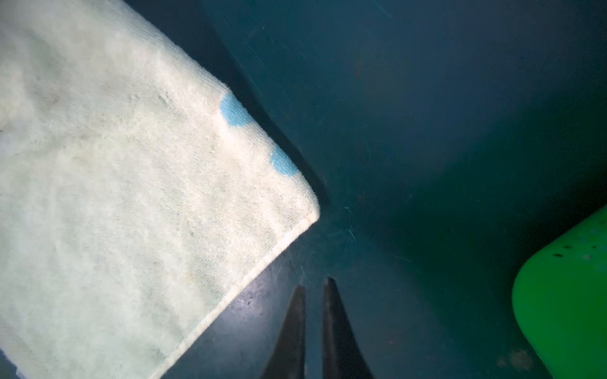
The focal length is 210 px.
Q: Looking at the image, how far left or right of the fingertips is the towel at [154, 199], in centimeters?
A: left: 10 centimeters
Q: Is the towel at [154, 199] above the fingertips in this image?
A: yes
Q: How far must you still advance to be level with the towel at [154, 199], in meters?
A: approx. 0.06 meters
